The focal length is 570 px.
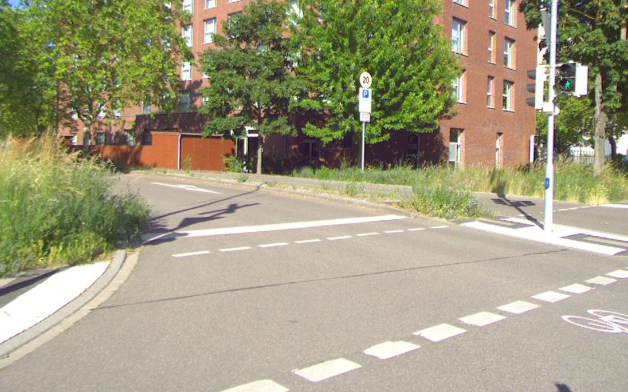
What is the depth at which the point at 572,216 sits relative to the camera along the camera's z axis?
13.3 metres

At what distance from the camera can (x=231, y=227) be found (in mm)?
9640

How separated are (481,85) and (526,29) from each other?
8494mm

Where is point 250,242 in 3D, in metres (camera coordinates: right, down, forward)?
(-0.94, 0.66, 8.40)

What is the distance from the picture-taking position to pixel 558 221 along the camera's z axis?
40.0 feet

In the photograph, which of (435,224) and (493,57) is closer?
(435,224)

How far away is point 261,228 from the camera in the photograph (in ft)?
31.6

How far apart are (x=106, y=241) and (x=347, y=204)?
7.16 metres

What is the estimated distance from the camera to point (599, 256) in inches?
347

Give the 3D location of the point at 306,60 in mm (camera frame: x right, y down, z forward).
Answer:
(-367, -6401, 27606)

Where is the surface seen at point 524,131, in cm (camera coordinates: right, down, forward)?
(1586, -472, 4326)

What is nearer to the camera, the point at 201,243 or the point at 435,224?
the point at 201,243

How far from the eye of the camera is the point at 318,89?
1148 inches

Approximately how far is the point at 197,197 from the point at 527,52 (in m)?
36.2

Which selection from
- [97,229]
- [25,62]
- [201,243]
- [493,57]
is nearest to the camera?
[97,229]

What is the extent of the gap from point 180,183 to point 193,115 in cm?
2847

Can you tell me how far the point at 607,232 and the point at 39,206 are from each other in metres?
9.93

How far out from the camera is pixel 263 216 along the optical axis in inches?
438

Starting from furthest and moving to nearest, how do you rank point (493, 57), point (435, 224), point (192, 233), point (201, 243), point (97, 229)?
point (493, 57) > point (435, 224) > point (192, 233) > point (201, 243) > point (97, 229)

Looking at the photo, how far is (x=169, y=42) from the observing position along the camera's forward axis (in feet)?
117

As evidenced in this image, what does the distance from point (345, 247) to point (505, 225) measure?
437cm

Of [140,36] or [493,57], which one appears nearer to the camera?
[140,36]

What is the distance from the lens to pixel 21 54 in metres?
32.0
